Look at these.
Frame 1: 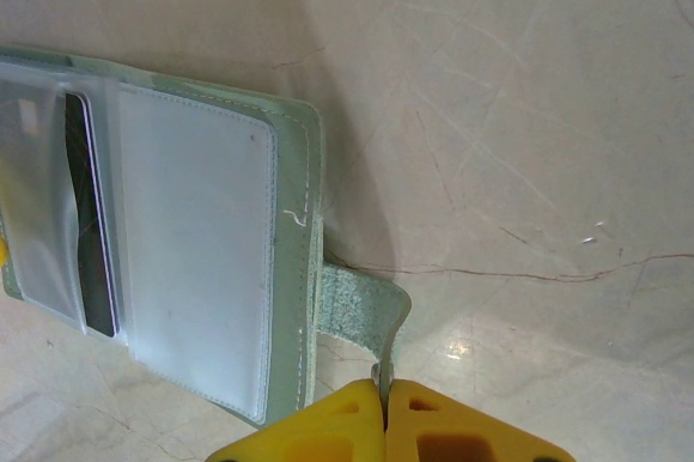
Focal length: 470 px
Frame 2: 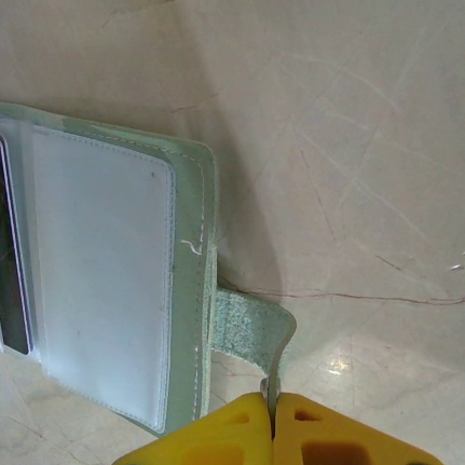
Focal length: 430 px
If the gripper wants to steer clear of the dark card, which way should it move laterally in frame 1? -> right
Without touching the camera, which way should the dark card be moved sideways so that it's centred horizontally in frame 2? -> right
